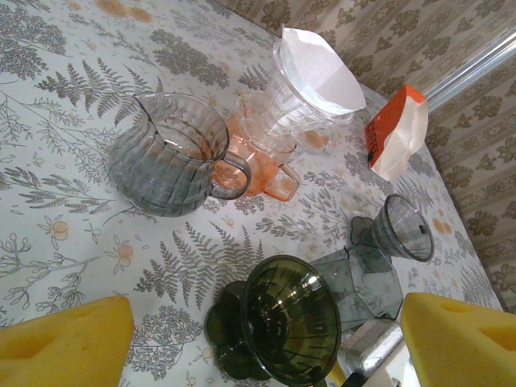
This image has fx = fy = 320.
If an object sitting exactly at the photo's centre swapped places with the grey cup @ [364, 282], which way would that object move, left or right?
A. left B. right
B
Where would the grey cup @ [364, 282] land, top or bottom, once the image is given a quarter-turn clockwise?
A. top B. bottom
B
